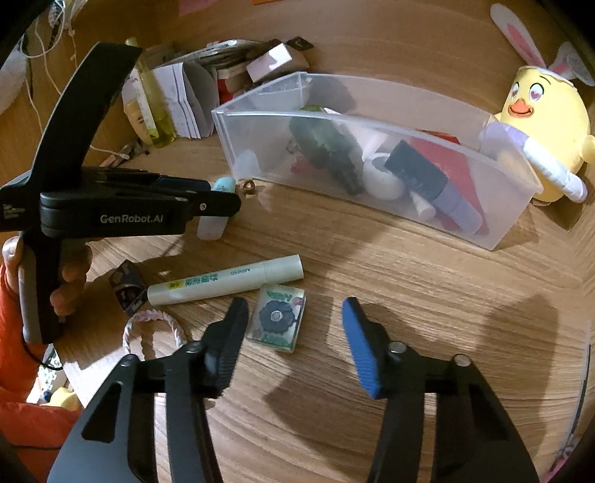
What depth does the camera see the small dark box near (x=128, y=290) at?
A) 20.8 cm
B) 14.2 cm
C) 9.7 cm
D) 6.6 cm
B) 14.2 cm

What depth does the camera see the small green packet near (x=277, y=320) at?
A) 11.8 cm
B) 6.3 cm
A) 11.8 cm

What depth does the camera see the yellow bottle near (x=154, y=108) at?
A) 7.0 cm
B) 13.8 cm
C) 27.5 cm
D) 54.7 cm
C) 27.5 cm

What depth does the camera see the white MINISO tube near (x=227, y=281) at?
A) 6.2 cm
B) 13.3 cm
B) 13.3 cm

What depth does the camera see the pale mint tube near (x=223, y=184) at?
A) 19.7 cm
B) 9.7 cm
A) 19.7 cm

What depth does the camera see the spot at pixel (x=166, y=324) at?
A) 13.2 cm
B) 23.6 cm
A) 13.2 cm

